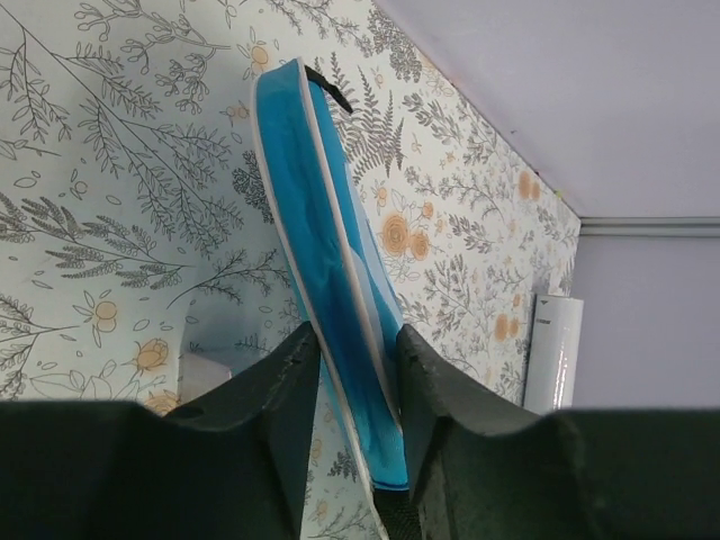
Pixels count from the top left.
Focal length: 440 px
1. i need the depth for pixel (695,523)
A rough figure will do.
0.03 m
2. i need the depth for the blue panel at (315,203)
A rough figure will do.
0.14 m
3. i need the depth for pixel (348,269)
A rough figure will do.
0.14 m
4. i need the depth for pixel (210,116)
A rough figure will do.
0.28 m
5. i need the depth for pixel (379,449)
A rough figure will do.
0.14 m
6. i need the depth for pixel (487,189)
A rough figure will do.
0.54 m
